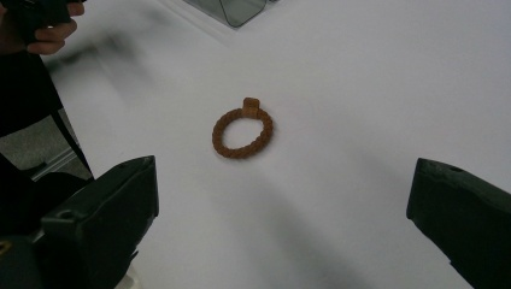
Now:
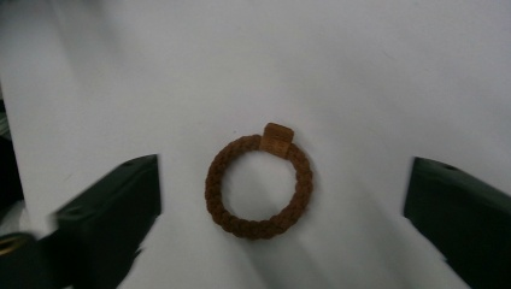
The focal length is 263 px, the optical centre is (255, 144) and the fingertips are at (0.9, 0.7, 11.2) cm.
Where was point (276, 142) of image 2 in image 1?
[250, 108]
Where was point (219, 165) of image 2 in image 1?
[220, 126]
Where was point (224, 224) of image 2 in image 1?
[224, 151]
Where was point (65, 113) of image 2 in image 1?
[115, 120]
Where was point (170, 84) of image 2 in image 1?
[185, 93]
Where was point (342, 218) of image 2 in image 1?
[290, 141]
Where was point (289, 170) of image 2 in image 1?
[260, 125]
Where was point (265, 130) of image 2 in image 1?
[243, 103]
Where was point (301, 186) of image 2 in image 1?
[266, 129]
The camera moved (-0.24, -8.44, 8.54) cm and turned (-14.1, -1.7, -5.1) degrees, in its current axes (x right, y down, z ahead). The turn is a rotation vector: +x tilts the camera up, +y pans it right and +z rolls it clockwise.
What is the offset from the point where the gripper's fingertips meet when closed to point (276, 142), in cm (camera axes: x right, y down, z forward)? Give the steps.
In image 1: (250, 108)
Lens distortion: small
Without the rotation = (250, 108) rotated by (14.1, 1.7, 5.1) degrees = (264, 38)
Parallax in y = 38 − 142 = -104 px
Pixels from centre = 38 − 144 = -106 px
Depth = (focal length × move down − pixels from centre × move ahead) ÷ parallax = (263 × (-8.44) − (-106) × 8.54) ÷ (-104) = (-2219.72 − (-905.24)) ÷ (-104) = -1314.48 ÷ (-104) = 12.6 cm
Right of the camera = (x − centre x) × depth ÷ focal length = (276 − 255) × 12.6 ÷ 263 = 1.0 cm
Down from the camera = (y − centre y) × depth ÷ focal length = (142 − 144) × 12.6 ÷ 263 = -0.1 cm
Offset = (right, down, depth) − fingertips = (1.0, -0.1, 12.6) − (0.9, 0.7, 11.2) = (0.1, -0.8, 1.4) cm
Between the fingers? no
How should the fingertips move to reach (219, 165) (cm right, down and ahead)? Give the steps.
In image 1: (220, 126)
Lens distortion: small
Without the rotation = (220, 126) rotated by (14.1, 1.7, 5.1) degrees = (231, 56)
Parallax in y = 56 − 165 = -109 px
Pixels from centre = 56 − 144 = -88 px
Depth = (focal length × move down − pixels from centre × move ahead) ÷ parallax = (263 × (-8.44) − (-88) × 8.54) ÷ (-109) = (-2219.72 − (-751.52)) ÷ (-109) = -1468.2 ÷ (-109) = 13.5 cm
Right of the camera = (x − centre x) × depth ÷ focal length = (219 − 255) × 13.5 ÷ 263 = -1.8 cm
Down from the camera = (y − centre y) × depth ÷ focal length = (165 − 144) × 13.5 ÷ 263 = 1.1 cm
Offset = (right, down, depth) − fingertips = (-1.8, 1.1, 13.5) − (0.9, 0.7, 11.2) = (-2.7, 0.4, 2.3) cm
Between the fingers? no
